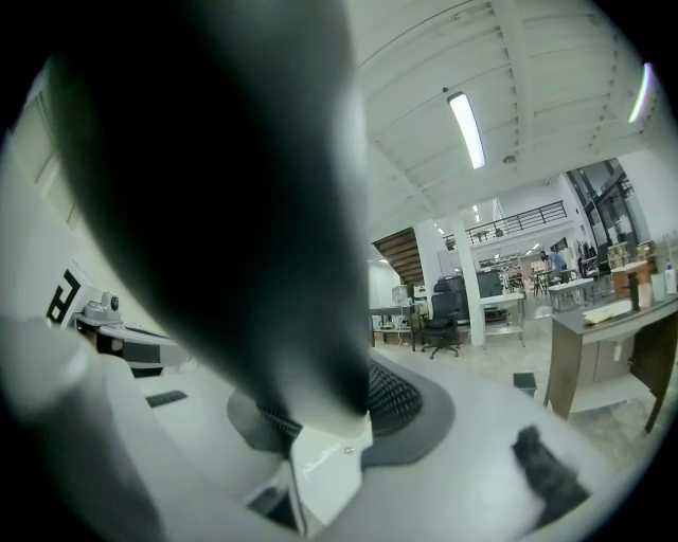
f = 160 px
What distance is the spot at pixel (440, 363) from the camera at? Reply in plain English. The picture puts the spot at pixel (440, 363) at a depth of 1.99 metres.
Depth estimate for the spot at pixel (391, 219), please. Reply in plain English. The camera sees the spot at pixel (391, 219) at a depth of 3.84 metres.
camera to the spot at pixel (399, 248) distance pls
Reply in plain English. The spot at pixel (399, 248) lies at roughly 4.69 metres from the camera.
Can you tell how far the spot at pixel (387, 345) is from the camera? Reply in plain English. The spot at pixel (387, 345) has a depth from the camera of 3.41 metres.
